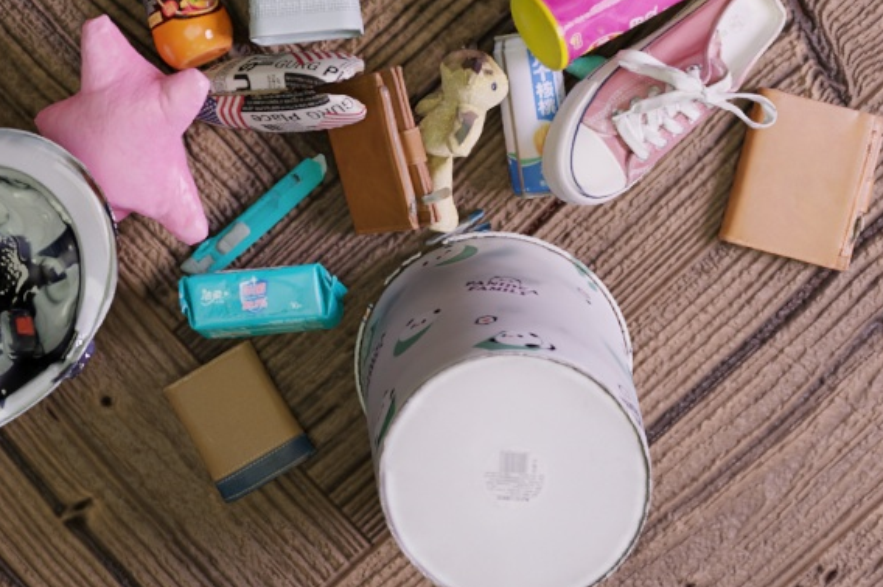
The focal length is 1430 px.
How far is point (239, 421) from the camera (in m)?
1.20
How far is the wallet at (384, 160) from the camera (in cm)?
116.1
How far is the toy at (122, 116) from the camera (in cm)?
118.8
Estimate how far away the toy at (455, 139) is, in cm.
116.1
